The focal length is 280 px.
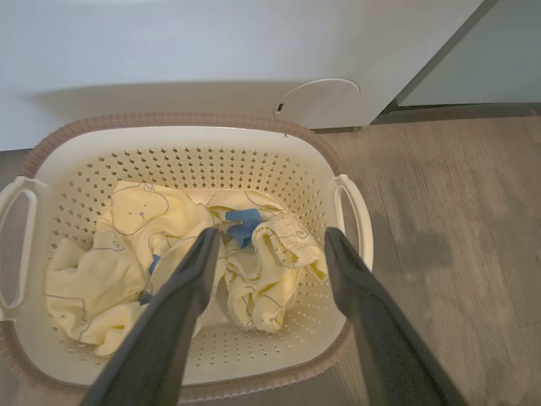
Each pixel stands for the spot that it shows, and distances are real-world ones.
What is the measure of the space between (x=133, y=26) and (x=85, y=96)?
0.353 feet

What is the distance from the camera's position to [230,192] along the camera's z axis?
1.122ft

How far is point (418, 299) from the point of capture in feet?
1.302

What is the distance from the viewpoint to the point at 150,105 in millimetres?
299

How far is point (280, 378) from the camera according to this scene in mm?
214

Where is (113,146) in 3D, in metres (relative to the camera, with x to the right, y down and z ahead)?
(-0.155, -0.056, 0.272)

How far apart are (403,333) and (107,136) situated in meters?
0.285

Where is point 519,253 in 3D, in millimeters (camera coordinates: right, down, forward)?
(413, 84, 442)

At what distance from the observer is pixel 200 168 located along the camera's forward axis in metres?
0.328

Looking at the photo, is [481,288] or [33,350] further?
[481,288]

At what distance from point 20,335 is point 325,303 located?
0.821ft

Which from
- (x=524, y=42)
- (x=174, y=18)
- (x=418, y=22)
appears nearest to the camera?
(x=174, y=18)

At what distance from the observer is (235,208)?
33.2cm

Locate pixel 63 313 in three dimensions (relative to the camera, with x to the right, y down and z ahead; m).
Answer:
(-0.183, 0.098, 0.243)

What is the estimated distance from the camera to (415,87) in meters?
0.335

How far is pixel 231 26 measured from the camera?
21.5 cm

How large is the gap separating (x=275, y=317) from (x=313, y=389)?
13.6 cm

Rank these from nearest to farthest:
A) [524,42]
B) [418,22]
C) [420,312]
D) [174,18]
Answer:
[174,18] → [418,22] → [524,42] → [420,312]

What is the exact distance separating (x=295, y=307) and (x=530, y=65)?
16.06 inches

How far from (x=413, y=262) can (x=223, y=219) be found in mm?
288

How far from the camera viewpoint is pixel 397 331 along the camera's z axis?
6.1 cm

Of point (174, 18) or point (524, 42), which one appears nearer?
point (174, 18)

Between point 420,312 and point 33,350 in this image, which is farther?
point 420,312
